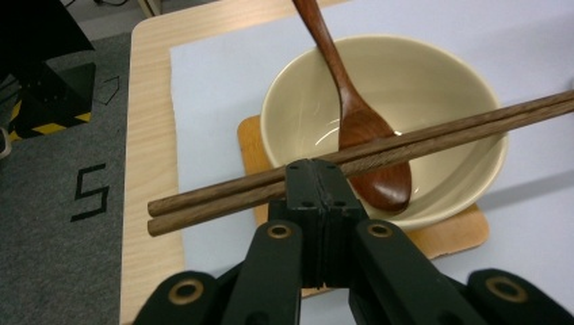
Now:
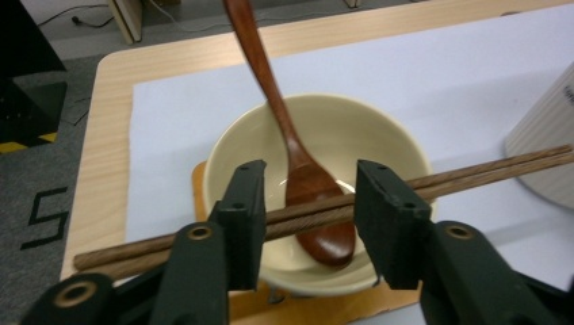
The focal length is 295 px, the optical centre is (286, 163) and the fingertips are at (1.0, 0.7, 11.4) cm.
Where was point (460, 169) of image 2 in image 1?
[536, 100]
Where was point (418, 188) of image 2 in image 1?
[489, 122]
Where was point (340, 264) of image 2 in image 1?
[397, 210]
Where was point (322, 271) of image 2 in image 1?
[381, 216]
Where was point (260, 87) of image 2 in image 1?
[309, 31]
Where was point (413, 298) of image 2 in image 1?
[471, 242]
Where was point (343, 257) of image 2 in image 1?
[399, 203]
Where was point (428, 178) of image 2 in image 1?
[499, 111]
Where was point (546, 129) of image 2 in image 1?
out of view
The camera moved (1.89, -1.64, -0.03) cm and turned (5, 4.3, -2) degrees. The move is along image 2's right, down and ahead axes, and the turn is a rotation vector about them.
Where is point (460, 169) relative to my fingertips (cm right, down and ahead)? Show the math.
In image 1: (536, 100)
Lens distortion: small
Without the rotation = (536, 100) rotated by (-5, -4.3, 2) degrees = (499, 137)
Shift in x = 499 − 460 = 39 px
Pixels from centre = 499 − 286 = 213 px
Depth = (focal length × move right − pixels from centre × move ahead) ÷ shift = (295 × 1.89 − 213 × (-0.03)) ÷ 39 = (557.55 − (-6.39)) ÷ 39 = 563.94 ÷ 39 = 14.5 cm
Right of the camera = (x − centre x) × depth ÷ focal length = (460 − 286) × 14.5 ÷ 295 = 8.6 cm
Down from the camera = (y − centre y) × depth ÷ focal length = (169 − 163) × 14.5 ÷ 295 = 0.3 cm
Offset = (right, down, depth) − fingertips = (8.6, 0.3, 14.5) − (1.0, 0.7, 11.4) = (7.6, -0.4, 3.1) cm
Between the fingers? no
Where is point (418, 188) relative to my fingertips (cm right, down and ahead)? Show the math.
In image 1: (489, 122)
Lens distortion: small
Without the rotation = (489, 122) rotated by (-5, -4.3, 2) degrees = (457, 156)
Shift in x = 457 − 418 = 39 px
Pixels from centre = 457 − 286 = 171 px
Depth = (focal length × move right − pixels from centre × move ahead) ÷ shift = (295 × 1.89 − 171 × (-0.03)) ÷ 39 = (557.55 − (-5.13)) ÷ 39 = 562.68 ÷ 39 = 14.4 cm
Right of the camera = (x − centre x) × depth ÷ focal length = (418 − 286) × 14.4 ÷ 295 = 6.4 cm
Down from the camera = (y − centre y) × depth ÷ focal length = (188 − 163) × 14.4 ÷ 295 = 1.2 cm
Offset = (right, down, depth) − fingertips = (6.4, 1.2, 14.4) − (1.0, 0.7, 11.4) = (5.4, 0.5, 3.0) cm
Between the fingers? no
